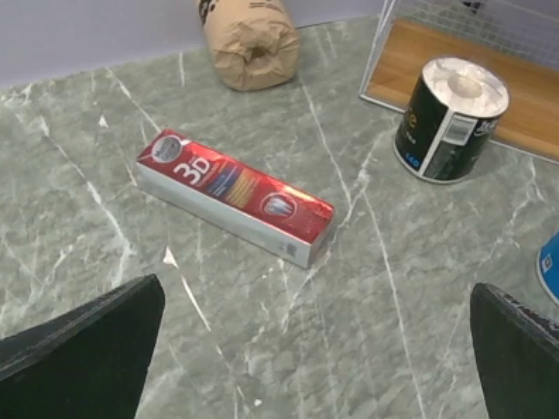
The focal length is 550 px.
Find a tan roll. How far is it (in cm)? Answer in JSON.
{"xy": [250, 33], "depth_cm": 60.3}
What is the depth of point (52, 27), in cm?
60.1
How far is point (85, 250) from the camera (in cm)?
50.9
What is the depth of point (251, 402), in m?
0.45
